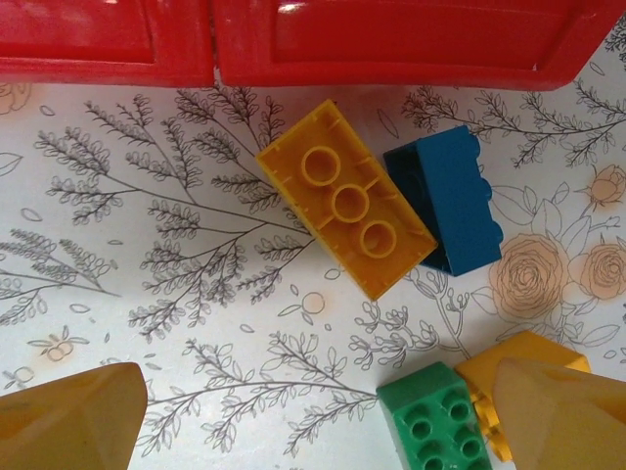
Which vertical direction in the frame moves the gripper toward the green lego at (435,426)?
down
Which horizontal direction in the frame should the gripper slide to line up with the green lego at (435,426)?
right
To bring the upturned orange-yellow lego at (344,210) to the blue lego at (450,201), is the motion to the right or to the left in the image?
right
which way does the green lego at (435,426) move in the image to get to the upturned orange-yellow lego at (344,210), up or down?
up
